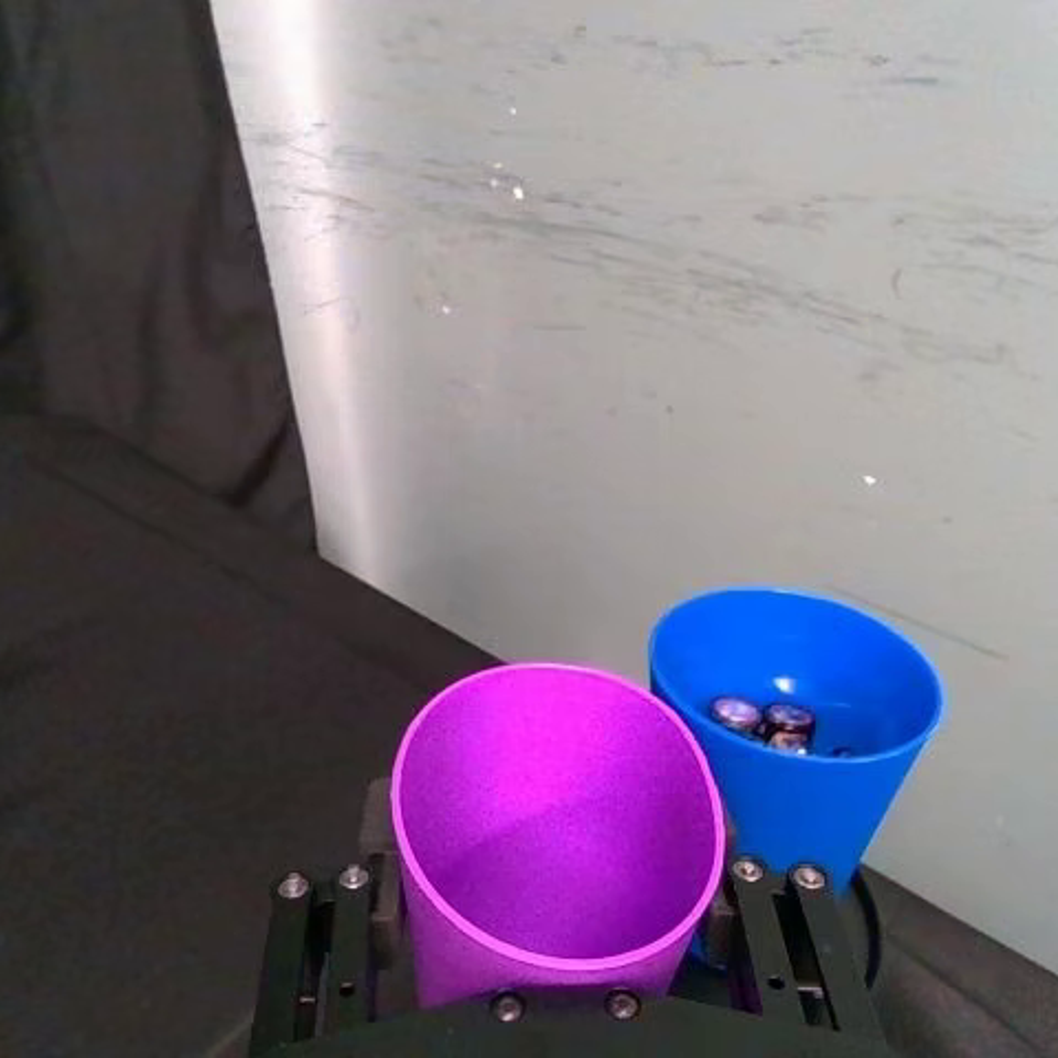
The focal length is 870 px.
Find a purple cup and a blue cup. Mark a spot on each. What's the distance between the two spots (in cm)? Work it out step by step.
Purple cup: pixel (556, 803), depth: about 17.0 cm
Blue cup: pixel (757, 644), depth: about 22.5 cm
Offset across the image: about 6.2 cm
Depth offset = 22.5 - 17.0 = 5.5 cm
Distance = sqrt(offset across the image^2 + depth offset^2) = sqrt(6.2^2 + 5.5^2) = 8.3 cm
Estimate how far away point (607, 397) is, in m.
0.70
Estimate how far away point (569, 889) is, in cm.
17.3
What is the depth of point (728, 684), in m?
0.23
